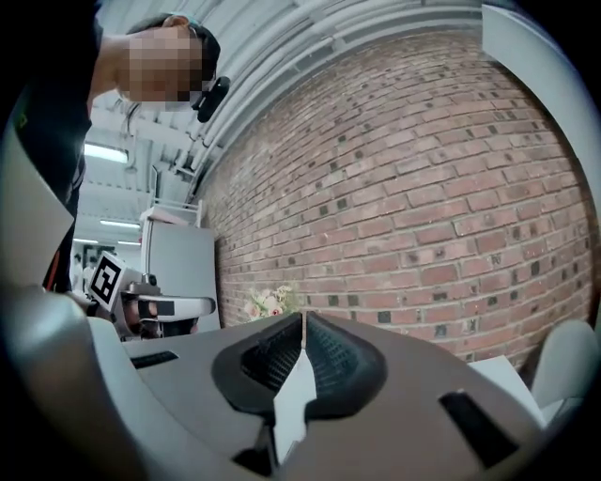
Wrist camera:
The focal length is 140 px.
<question>Report the point-to-point distance between the point at column 327, row 251 and the point at column 273, row 286.
[A] 36.5 cm
[B] 52.7 cm</question>
<answer>[A]</answer>
<question>From the point at column 265, row 287, how far is the point at column 232, row 211?
[A] 36.9 cm
[B] 73.3 cm</question>
<answer>[B]</answer>
<question>The point at column 273, row 286 vs the point at column 327, row 251: is the first one nearer the camera?
[A] Yes
[B] No</question>
<answer>[B]</answer>
<question>Quick one: the point at column 427, row 182 or the point at column 265, row 287, which is farther out from the camera?
[A] the point at column 427, row 182
[B] the point at column 265, row 287</question>
<answer>[B]</answer>
